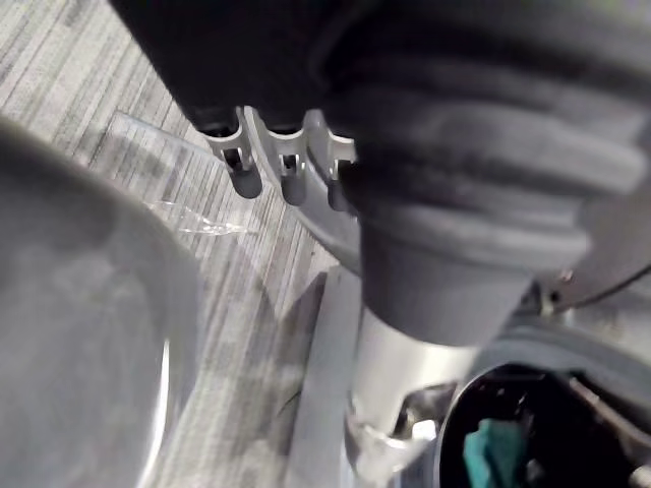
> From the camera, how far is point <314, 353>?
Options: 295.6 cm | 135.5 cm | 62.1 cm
62.1 cm
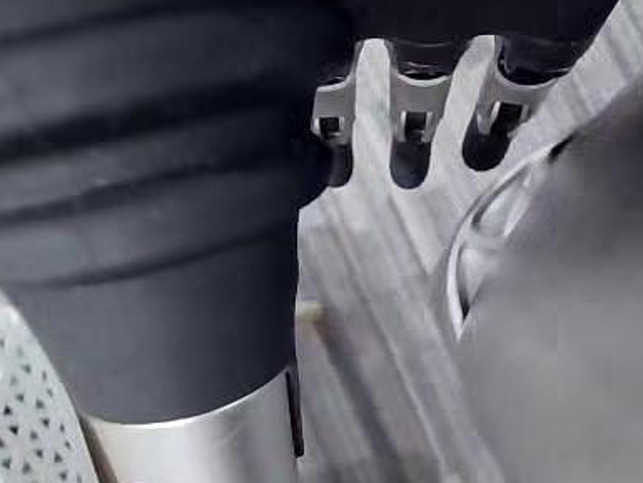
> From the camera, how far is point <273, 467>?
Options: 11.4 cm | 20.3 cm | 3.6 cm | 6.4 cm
6.4 cm
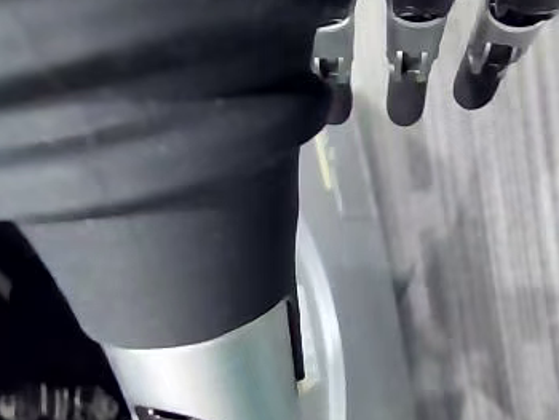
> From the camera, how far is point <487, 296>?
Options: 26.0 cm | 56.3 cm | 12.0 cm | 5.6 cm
56.3 cm
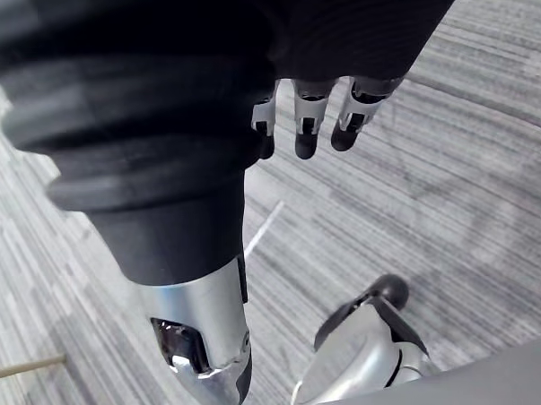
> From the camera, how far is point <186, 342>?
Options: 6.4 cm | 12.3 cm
6.4 cm
